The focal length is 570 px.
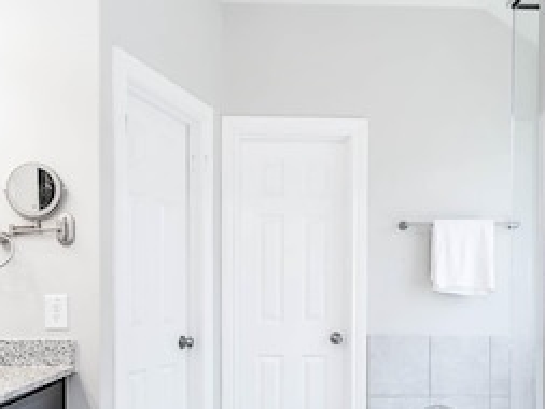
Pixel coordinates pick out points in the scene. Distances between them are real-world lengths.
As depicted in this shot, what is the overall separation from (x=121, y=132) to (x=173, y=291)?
2.56ft

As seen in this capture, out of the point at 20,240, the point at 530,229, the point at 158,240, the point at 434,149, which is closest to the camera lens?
the point at 530,229

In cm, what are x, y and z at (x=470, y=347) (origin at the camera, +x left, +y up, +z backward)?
(-105, -77, -295)

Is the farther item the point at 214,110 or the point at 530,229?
the point at 214,110

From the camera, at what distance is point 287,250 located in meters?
3.02

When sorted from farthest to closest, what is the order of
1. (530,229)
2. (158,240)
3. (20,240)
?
(158,240)
(20,240)
(530,229)

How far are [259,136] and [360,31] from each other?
77 cm

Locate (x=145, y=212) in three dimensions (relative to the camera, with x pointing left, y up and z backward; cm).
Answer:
(55, -5, -247)

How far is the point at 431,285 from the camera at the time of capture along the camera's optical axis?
2.98 m

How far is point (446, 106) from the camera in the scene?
3.18 metres

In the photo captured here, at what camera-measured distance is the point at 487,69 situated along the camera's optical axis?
3.22 m

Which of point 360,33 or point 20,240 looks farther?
point 360,33

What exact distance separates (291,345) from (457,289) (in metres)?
0.90

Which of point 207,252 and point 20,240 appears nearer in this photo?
point 20,240

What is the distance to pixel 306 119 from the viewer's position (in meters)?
3.09

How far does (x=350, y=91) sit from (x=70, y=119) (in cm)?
155

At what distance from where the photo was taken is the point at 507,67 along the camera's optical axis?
3237 mm

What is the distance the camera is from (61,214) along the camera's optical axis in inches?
81.0

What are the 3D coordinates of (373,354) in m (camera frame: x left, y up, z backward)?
(-0.53, -0.79, -2.90)

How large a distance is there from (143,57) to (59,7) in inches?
15.0

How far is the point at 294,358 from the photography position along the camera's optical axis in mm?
2917

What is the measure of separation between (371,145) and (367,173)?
155mm

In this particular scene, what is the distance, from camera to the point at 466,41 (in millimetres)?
3238
